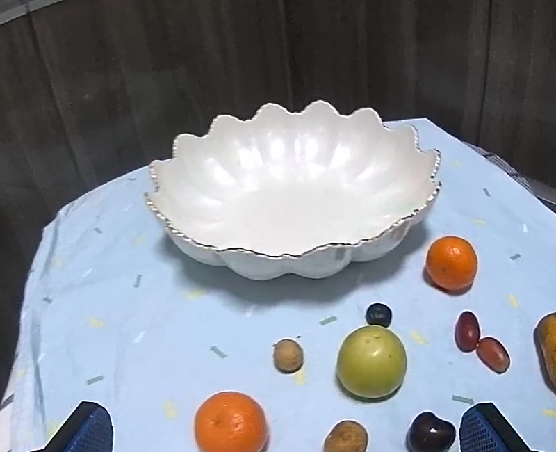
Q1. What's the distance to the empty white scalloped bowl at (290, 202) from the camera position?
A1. 45.8 cm.

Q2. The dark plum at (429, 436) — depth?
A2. 21.9 cm.

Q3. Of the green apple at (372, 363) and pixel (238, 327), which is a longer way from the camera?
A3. Pixel (238, 327).

